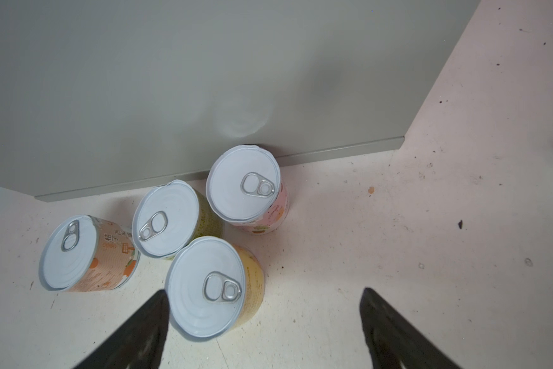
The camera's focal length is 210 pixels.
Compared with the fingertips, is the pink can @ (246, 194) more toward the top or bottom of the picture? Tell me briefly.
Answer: The pink can @ (246, 194) is nearer the top of the picture than the fingertips.
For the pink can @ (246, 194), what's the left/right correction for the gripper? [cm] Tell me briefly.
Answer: 1.1 cm to the left, roughly.
